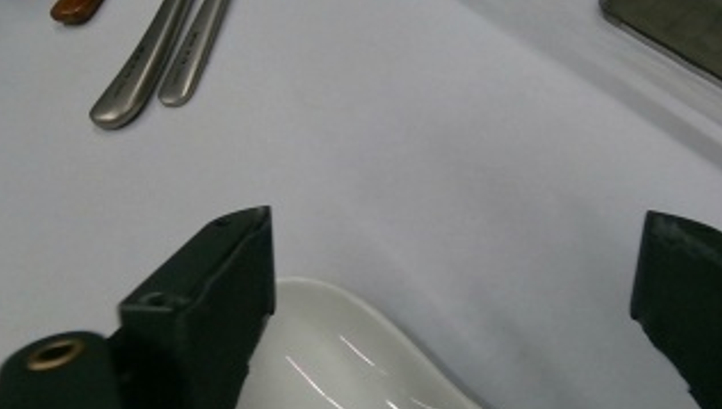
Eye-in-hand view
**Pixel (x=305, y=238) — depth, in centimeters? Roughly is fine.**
16cm

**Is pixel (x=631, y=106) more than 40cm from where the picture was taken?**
No

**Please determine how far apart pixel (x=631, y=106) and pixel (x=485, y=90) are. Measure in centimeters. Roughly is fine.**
5cm

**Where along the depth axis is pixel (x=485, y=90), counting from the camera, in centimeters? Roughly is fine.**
18cm

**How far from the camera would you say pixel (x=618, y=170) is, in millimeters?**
152mm

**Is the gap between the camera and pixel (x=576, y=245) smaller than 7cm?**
No

